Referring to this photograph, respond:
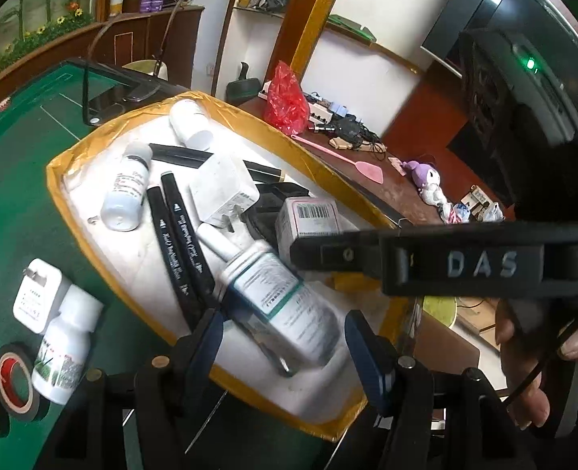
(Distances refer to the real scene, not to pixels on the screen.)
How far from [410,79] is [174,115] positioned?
3.569 ft

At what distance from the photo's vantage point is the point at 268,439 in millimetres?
125

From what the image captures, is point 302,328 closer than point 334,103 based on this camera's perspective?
Yes

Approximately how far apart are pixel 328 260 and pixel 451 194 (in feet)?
4.293

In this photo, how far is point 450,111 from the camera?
84.1 centimetres

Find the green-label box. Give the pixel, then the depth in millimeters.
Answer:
(286,305), 126 millimeters

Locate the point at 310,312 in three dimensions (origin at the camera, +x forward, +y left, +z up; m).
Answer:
(0.129, -0.012, -0.042)

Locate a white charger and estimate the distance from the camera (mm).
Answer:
(222,188), 173 mm

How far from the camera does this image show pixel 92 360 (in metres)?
0.113

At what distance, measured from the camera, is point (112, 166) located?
0.186m

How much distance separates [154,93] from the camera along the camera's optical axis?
26.1 centimetres

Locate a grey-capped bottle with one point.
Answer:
[125, 192]

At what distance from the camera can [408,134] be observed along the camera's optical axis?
3.380 feet

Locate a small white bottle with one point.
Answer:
[67,341]

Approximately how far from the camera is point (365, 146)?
105.4 centimetres

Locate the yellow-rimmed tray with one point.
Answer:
[57,168]

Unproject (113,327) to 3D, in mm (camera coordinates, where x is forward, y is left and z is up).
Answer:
(132, 122, -63)

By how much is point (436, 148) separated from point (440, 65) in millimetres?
415

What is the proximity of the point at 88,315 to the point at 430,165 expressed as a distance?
1.328 m

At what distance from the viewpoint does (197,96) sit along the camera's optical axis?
0.760 feet

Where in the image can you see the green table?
(13, 144)

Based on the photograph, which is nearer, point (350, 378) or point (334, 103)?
point (350, 378)

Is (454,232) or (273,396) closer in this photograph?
(454,232)
